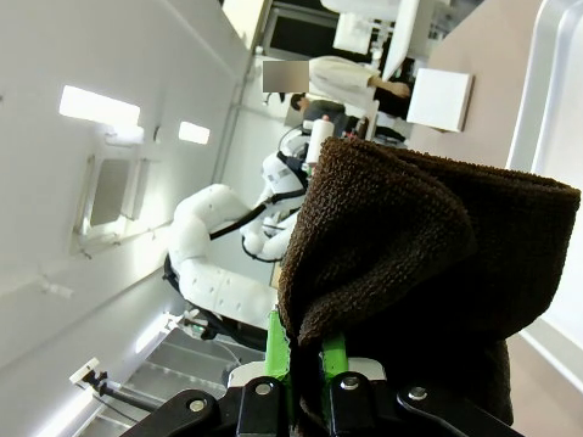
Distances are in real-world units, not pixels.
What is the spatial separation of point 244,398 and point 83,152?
2.975m

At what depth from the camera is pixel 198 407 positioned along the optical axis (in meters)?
0.098

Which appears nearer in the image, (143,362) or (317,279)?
(317,279)

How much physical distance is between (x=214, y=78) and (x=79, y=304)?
9.623ft

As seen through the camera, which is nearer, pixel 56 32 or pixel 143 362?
pixel 56 32

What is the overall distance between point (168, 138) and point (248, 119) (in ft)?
5.742

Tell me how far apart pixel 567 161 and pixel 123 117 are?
10.555 feet

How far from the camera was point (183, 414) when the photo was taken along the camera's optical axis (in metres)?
0.094

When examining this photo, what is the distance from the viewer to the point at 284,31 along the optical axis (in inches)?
217.52

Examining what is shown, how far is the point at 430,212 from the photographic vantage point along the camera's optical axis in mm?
115

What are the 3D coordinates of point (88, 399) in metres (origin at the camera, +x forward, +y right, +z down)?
(3.392, -1.760, 1.592)

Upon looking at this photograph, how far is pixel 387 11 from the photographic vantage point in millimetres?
3301

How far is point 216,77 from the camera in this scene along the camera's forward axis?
4.871m

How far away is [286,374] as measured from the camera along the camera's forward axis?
4.46 inches

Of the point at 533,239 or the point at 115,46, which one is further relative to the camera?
the point at 115,46

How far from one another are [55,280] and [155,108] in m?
1.698

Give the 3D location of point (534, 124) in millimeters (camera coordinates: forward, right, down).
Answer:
(436, 270, -102)

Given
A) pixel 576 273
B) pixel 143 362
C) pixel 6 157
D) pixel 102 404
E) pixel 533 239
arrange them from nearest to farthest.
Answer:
pixel 533 239
pixel 576 273
pixel 6 157
pixel 102 404
pixel 143 362

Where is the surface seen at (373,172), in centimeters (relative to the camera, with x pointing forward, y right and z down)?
(11.8, 2.2, -1.2)

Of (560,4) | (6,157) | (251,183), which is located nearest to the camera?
(560,4)

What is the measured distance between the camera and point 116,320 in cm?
384.2

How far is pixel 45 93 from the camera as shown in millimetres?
2140

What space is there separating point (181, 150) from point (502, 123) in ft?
13.863
